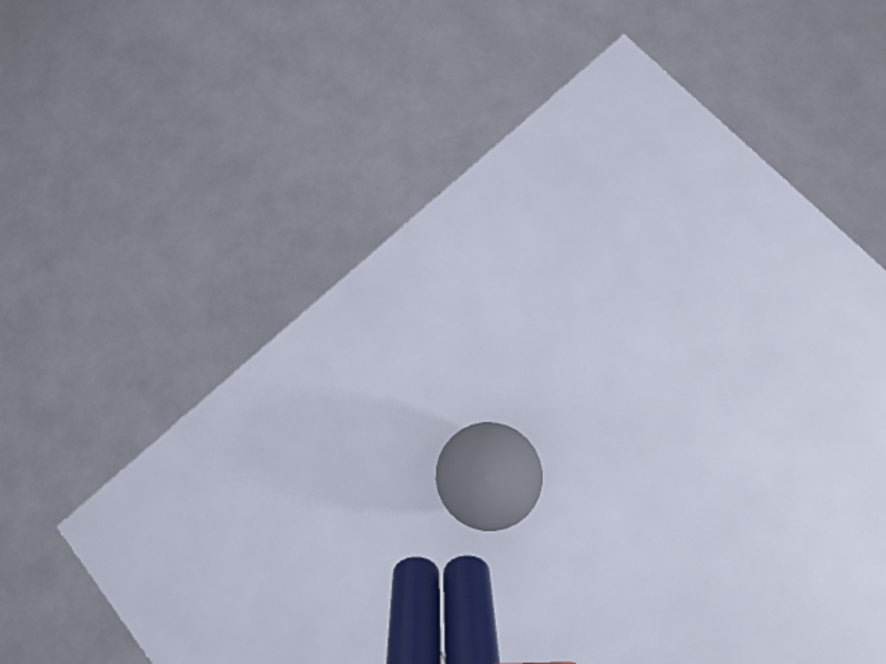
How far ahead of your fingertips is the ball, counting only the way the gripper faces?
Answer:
8 in.
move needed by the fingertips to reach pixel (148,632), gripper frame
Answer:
8 in left, then 10 in down, then 9 in forward.
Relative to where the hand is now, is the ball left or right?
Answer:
Right.
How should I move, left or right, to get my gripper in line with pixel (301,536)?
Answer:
Left.
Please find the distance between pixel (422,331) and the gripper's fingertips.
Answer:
13 in.
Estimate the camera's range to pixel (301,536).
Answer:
18 in.
